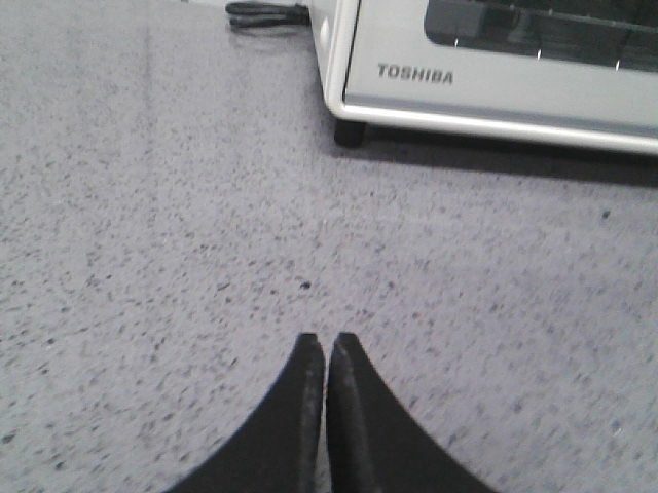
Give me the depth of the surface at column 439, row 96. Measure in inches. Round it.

11 inches.

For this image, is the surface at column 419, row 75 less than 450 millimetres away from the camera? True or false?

true

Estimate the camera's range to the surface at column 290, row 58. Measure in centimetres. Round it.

The camera is 44 centimetres from the surface at column 290, row 58.

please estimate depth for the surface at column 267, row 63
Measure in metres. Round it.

Its depth is about 0.42 metres.

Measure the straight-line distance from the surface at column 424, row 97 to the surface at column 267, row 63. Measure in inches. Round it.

~7 inches

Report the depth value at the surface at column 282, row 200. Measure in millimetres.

Close to 249 millimetres.

